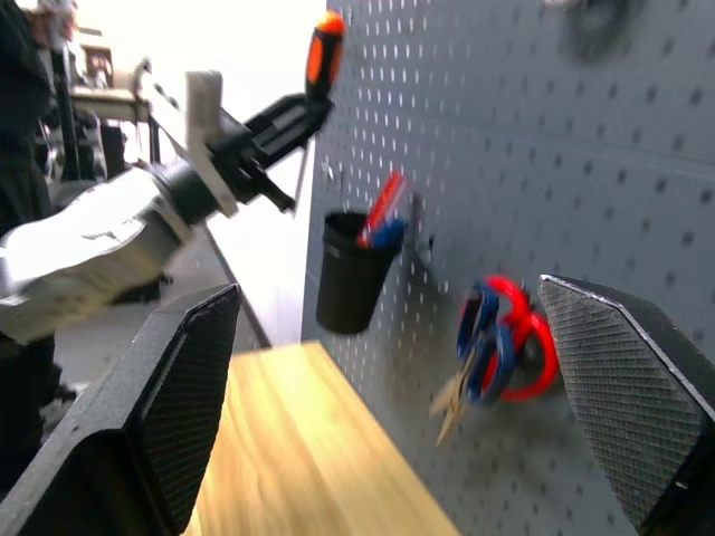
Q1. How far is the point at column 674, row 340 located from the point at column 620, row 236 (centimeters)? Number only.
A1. 24.4

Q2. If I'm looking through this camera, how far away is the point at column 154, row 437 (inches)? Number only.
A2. 2.5

